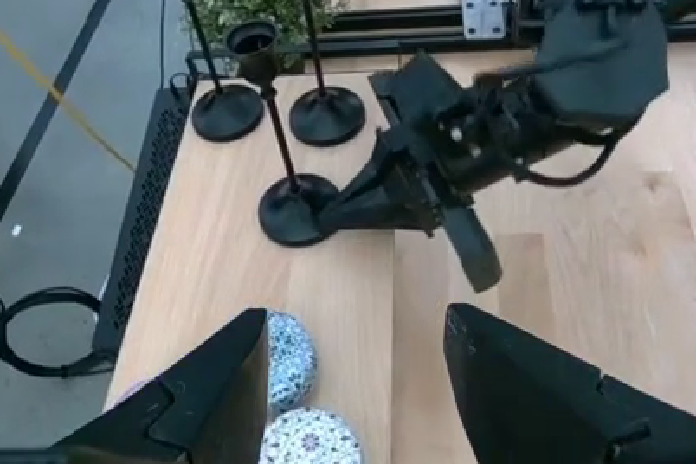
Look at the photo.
How far do I need to slide sideways to line up with the black candle stick holder at column 229, row 111 (millimeters)? Number only. Use signs: + is right. -> -77
How far in the gripper's pointing direction does the black candle stick holder at column 229, row 111 lie beyond the fingertips (millimeters)? Number only. -> 418
